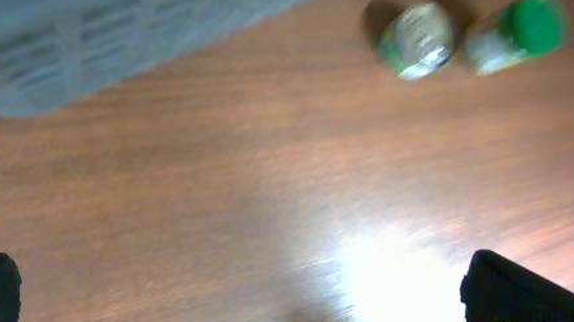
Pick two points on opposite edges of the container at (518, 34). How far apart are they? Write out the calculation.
True size ≈ 6.1 cm
Edges: (504, 8), (525, 59)
Size in pixels = √((525 - 504)² + (59 - 8)²) = 55 px
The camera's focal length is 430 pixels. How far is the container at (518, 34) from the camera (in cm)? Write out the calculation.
Depth = focal length · true size / size in pixels = 430 · 6.1 / 55 = 47.7 cm
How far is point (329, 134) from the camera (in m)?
0.44
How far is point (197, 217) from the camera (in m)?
0.38
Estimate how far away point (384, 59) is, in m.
0.48
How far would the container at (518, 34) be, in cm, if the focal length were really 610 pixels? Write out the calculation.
Depth = focal length · true size / size in pixels = 610 · 6.1 / 55 = 67.7 cm
